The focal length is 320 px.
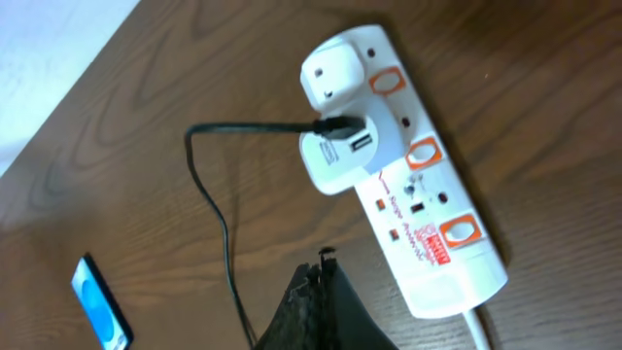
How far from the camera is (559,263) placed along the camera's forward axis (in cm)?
19.2

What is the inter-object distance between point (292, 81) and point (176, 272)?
268mm

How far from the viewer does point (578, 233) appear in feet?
0.610

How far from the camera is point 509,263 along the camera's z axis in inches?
8.06

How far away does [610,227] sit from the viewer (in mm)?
179

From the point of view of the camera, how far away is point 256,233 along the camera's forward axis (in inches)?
12.32

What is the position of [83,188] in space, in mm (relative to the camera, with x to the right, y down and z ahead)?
(-349, 23, 485)

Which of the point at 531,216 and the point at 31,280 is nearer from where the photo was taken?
the point at 531,216

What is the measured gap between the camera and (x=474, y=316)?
8.30 inches

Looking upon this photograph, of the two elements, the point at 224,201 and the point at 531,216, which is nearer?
the point at 531,216

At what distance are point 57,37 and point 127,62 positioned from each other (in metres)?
0.084

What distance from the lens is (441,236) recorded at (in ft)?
0.660

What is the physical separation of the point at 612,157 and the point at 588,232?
0.045 m

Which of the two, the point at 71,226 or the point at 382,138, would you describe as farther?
the point at 71,226

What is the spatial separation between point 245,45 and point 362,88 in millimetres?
146

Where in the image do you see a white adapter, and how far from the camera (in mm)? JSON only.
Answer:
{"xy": [335, 160], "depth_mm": 199}

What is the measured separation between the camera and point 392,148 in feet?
0.608

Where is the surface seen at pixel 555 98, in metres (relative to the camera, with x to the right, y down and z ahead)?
(0.149, -0.045, 0.188)
